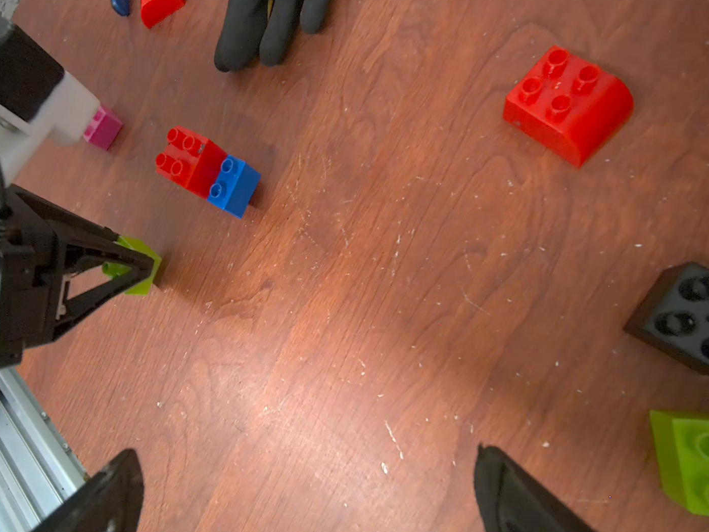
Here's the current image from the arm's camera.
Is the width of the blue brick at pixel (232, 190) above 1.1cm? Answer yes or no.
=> yes
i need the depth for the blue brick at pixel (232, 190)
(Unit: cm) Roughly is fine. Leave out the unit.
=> 21
